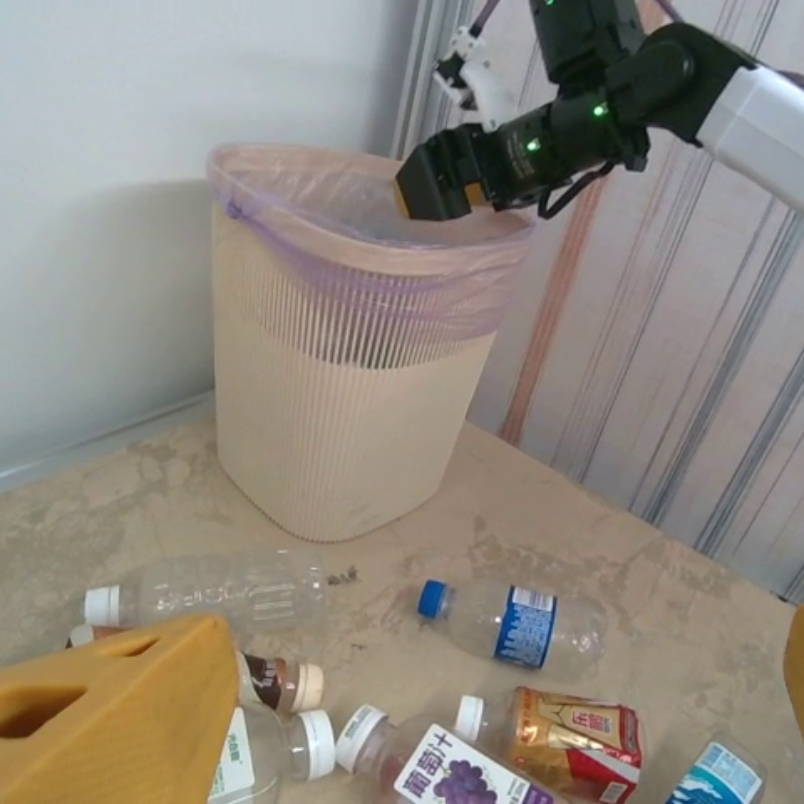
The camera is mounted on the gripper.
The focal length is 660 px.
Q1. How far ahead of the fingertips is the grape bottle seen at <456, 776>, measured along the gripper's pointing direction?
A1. 19.7 cm

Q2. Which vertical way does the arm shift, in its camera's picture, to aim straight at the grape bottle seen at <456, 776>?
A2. down

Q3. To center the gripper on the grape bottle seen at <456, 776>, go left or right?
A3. left

